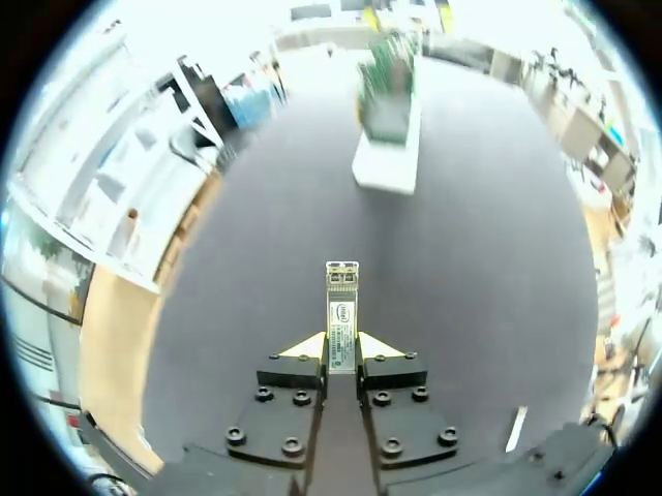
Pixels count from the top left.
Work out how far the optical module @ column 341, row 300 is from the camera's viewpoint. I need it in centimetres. 10.2 centimetres
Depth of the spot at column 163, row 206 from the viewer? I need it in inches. 46.1 inches
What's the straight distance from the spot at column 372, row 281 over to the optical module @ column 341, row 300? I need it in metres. 0.128 metres
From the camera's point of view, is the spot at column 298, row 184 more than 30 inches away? no
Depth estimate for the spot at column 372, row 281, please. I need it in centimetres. 22.5 centimetres
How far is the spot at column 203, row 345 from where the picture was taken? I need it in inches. 8.3 inches
